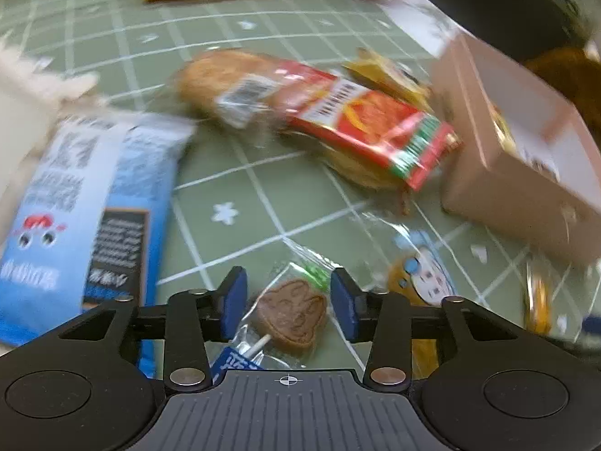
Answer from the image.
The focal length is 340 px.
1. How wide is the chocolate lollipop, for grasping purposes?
3.0 centimetres
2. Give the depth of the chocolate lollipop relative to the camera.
14.6 centimetres
